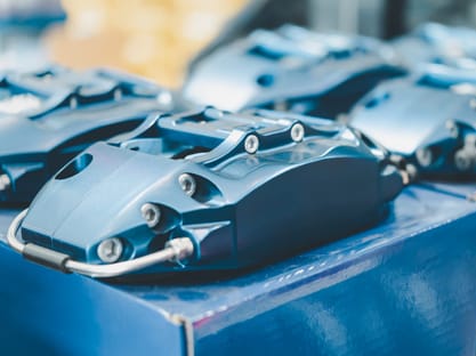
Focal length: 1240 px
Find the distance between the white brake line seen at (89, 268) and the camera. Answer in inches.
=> approximately 29.6 inches
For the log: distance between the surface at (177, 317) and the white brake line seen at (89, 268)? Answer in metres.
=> approximately 0.064 metres
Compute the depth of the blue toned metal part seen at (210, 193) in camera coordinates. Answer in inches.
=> approximately 31.1 inches
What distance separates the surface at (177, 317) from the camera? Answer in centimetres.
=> approximately 73.5 centimetres
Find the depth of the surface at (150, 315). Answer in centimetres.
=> approximately 74.9 centimetres
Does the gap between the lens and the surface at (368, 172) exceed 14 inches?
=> yep
